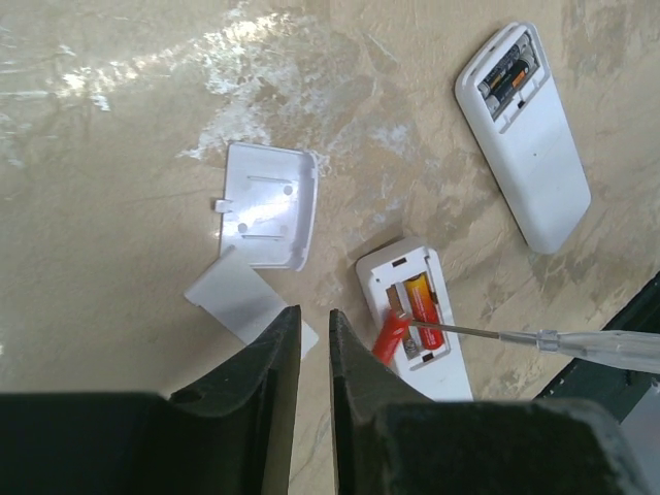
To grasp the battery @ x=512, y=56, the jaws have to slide right.
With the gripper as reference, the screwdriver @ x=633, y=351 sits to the right.
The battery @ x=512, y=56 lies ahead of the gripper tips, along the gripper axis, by 4.8 inches.
